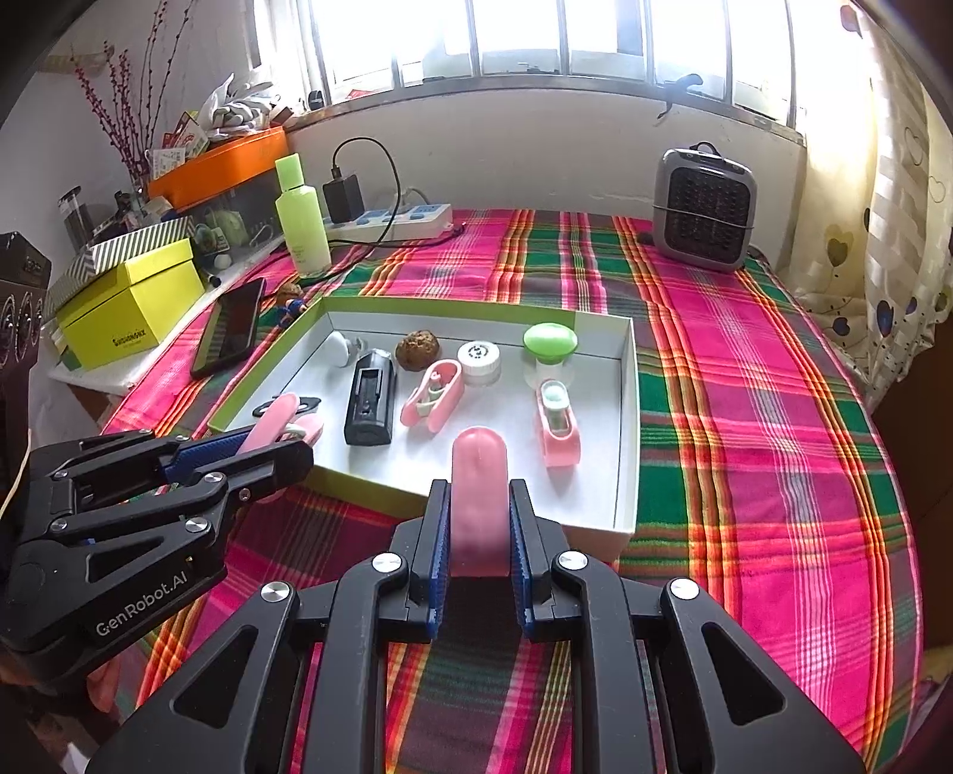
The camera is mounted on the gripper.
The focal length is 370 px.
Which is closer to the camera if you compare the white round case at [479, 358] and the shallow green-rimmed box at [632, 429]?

shallow green-rimmed box

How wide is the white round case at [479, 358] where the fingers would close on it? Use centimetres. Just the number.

2.4

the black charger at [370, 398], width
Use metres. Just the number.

0.028

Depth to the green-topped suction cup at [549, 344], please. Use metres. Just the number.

0.211

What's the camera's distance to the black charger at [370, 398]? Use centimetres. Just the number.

21.0

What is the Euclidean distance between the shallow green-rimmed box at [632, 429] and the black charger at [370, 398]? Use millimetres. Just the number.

145

